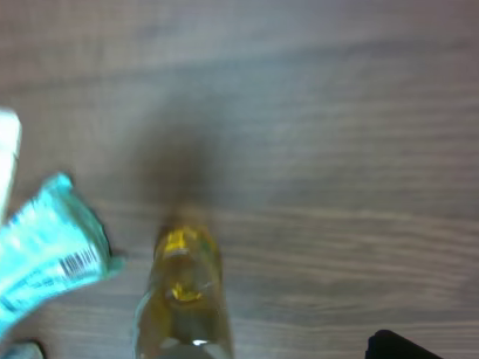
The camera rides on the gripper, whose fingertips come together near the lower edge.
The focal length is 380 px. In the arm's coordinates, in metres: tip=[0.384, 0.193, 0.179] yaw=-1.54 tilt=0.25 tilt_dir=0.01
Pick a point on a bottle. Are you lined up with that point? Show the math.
Bottle: pixel (185, 316)
Going straight down, the gripper lands at: (184, 212)
Error right in the image ≈ 0.000 m
Error up in the image ≈ -0.021 m
Image right, in the arm's axes = (cos(yaw), sin(yaw)) = (cos(-1.54), sin(-1.54)) = (0.031, -1.000)
Image up, in the arm's axes = (-sin(yaw), cos(yaw)) = (1.000, 0.031)
Move = error right × image right + error up × image up = 0.000 × (0.031, -1.000) + (-0.021) × (1.000, 0.031) = (-0.021, -0.001) m
New position = tip + move = (0.384, 0.193) + (-0.021, -0.001) = (0.363, 0.192) m
Length of the move = √((-0.021)² + (-0.001)²) = 0.021 m
Lined up (within 0.02 m)? 0.021 ≥ 0.02, so no
